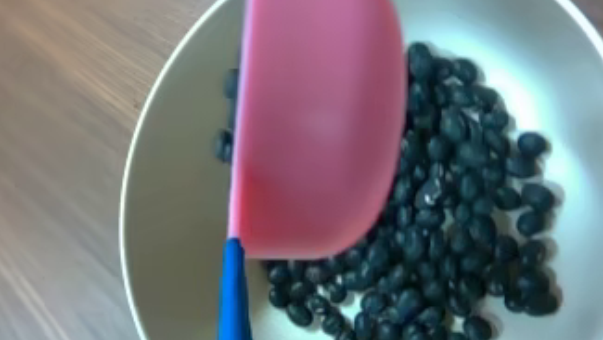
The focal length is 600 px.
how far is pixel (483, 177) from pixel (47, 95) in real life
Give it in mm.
336
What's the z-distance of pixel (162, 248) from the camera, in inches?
9.1
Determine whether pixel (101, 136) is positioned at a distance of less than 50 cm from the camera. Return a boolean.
true
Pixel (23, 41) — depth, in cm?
45.7
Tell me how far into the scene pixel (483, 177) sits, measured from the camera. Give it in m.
0.214
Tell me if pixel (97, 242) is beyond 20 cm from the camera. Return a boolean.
true
